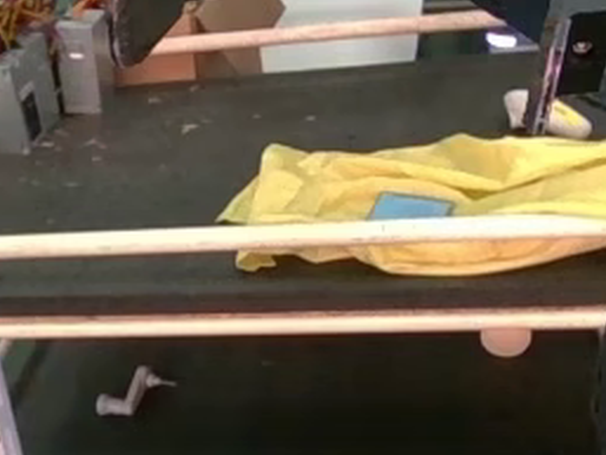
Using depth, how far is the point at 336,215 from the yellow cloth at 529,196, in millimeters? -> Estimated: 220 mm.
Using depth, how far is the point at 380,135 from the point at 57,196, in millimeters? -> Estimated: 461 mm.
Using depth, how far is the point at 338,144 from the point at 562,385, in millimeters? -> Estimated: 517 mm.
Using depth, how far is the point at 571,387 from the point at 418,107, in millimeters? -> Estimated: 487 mm.
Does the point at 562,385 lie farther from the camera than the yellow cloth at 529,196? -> Yes
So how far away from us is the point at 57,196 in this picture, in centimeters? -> Approximately 136.3 cm.
